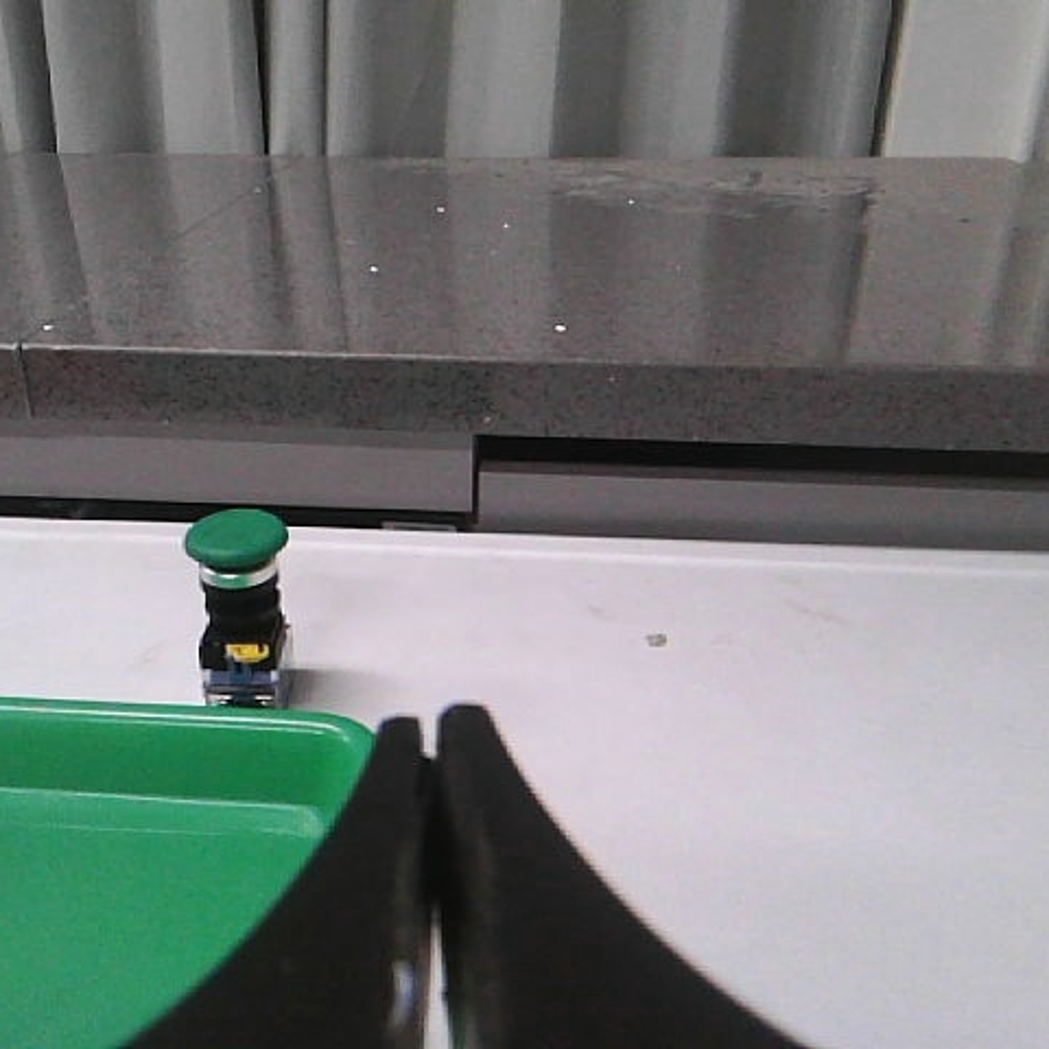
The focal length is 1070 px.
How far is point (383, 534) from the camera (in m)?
0.56
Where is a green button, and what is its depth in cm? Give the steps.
Location: (234, 540)
Opposite edges: (186, 540), (287, 540)
Apparent span = 287 − 186 = 101 px
Real span ≈ 3.7 cm
Depth = focal length × real span ÷ apparent span = 1070 × 3.7 ÷ 101 = 39.2 cm
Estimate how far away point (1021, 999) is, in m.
0.31
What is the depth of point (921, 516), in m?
0.54
